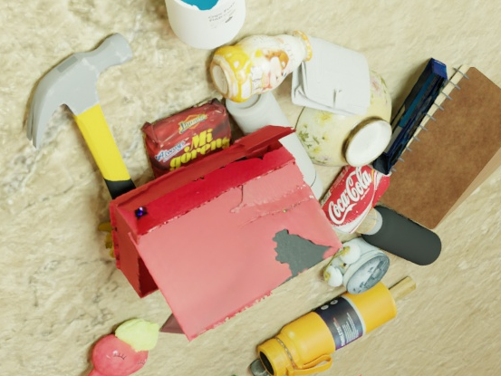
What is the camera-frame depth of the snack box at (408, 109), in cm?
109.9
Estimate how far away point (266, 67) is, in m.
0.867
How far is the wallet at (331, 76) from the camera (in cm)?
97.0
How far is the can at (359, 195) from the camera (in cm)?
115.6
